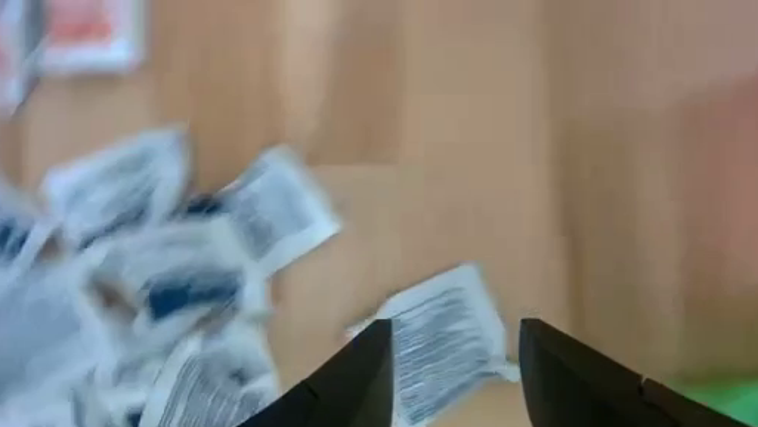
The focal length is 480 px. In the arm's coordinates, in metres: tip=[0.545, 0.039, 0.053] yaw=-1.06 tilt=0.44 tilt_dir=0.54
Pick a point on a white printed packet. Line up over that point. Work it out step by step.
White printed packet: at (448, 344)
Where the gripper would land: (453, 334)
Gap right in the picture ≈ -0.002 m
Gap up in the picture ≈ -0.003 m
Picture right, in the arm's axes = (cos(yaw), sin(yaw)) = (cos(-1.06), sin(-1.06)) = (0.489, -0.872)
Picture up, in the arm's axes = (-sin(yaw), cos(yaw)) = (0.872, 0.489)
Move = gap right × picture right + gap up × picture up = -0.002 × (0.489, -0.872) + (-0.003) × (0.872, 0.489) = (-0.004, 0.000) m
Target = tip + move = (0.545, 0.039) + (-0.004, 0.000) = (0.541, 0.039) m
Length of the move = √((-0.004)² + 0.000²) = 0.004 m
Lined up before moving (within 0.02 m)? 0.004 < 0.02, so yes
